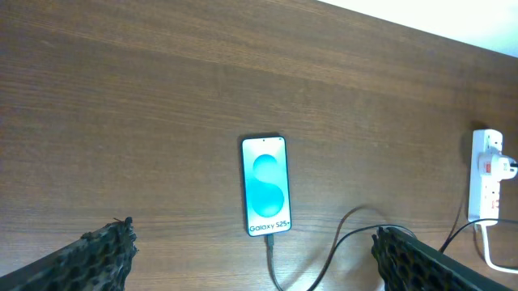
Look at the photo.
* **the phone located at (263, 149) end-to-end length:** 15.6 cm
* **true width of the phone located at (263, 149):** 7.5 cm
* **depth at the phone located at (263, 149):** 42.8 cm
